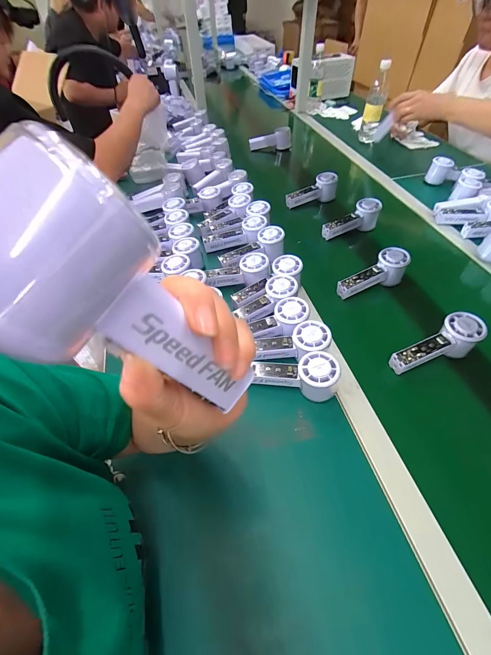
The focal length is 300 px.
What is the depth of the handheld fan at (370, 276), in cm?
59.8
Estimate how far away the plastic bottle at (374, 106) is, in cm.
103.6
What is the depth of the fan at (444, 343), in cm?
48.4
